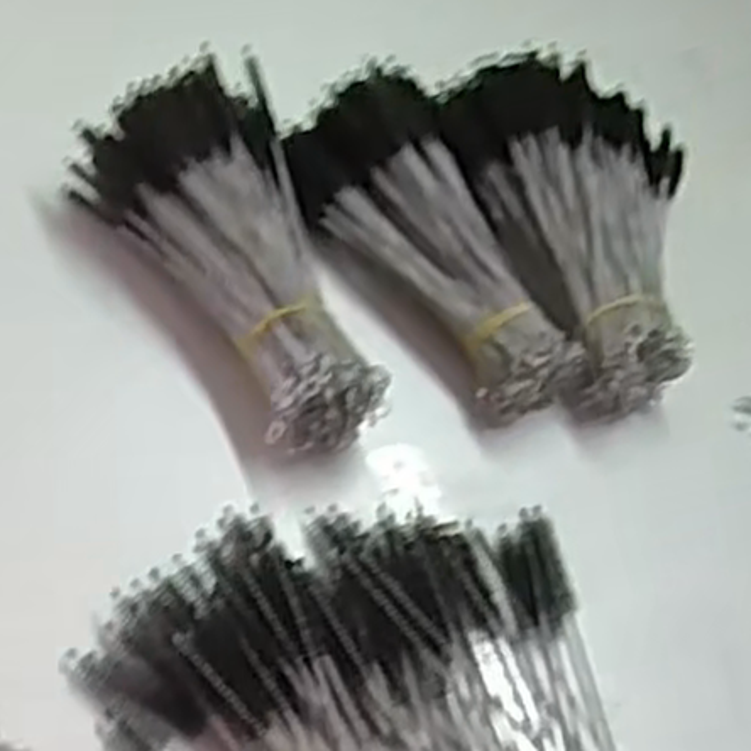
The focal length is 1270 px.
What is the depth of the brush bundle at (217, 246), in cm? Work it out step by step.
Opposite edges: (140, 81), (301, 453)
Real size ≈ 19.3 cm
Size in pixels = √((301 - 140)² + (453 - 81)²) = 405 px
Depth = focal length × real size / size in pixels = 1270 × 19.3 / 405 = 60.5 cm
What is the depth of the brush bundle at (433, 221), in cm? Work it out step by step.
Opposite edges: (333, 88), (530, 411)
Real size ≈ 19.5 cm
Size in pixels = √((530 - 333)² + (411 - 88)²) = 378 px
Depth = focal length × real size / size in pixels = 1270 × 19.5 / 378 = 65.5 cm
